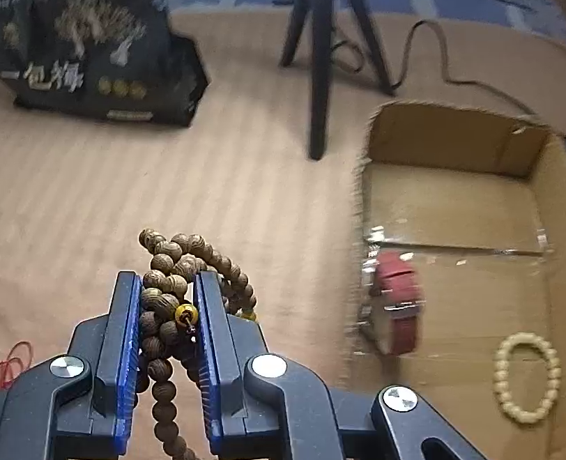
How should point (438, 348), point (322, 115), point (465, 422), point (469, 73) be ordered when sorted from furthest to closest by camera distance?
point (469, 73), point (322, 115), point (438, 348), point (465, 422)

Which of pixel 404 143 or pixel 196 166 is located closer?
pixel 404 143

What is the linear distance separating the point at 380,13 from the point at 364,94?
0.165m

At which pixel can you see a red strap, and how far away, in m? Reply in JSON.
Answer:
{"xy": [399, 311], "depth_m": 0.231}

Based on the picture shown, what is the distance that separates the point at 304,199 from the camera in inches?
13.51

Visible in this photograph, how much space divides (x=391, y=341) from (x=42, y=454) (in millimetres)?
211

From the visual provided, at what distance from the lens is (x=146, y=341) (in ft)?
0.359

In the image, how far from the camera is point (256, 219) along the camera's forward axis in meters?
0.332

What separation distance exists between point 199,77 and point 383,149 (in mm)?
187

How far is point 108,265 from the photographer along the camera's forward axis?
1.017 feet

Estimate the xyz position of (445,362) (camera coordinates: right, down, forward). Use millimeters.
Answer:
(113, 89, 265)

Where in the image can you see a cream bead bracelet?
(525,377)

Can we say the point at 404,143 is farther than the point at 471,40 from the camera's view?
No

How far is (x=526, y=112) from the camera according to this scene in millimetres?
395

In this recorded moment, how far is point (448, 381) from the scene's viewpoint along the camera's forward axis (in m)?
0.257

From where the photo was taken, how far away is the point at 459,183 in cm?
33.9

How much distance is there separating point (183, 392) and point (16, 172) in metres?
0.281

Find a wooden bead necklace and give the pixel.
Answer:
(169,339)

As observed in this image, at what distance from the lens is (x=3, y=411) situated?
58 mm

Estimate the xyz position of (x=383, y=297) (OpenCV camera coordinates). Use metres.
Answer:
(0.059, 0.039, 0.242)
